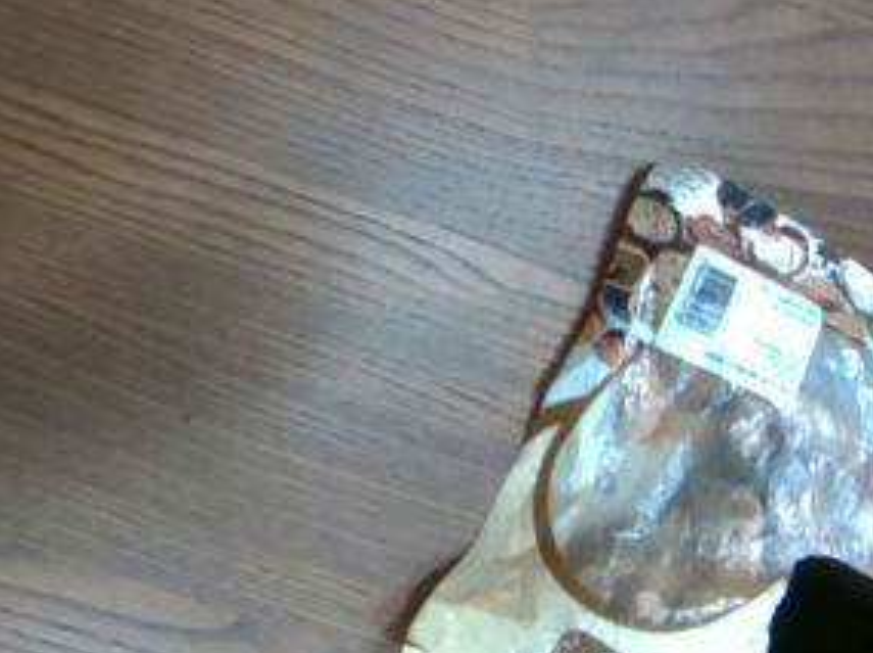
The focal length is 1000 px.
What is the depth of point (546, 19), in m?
0.369
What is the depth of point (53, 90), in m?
0.362
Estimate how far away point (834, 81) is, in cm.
37.4
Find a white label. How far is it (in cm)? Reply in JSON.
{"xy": [739, 326], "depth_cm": 34.7}
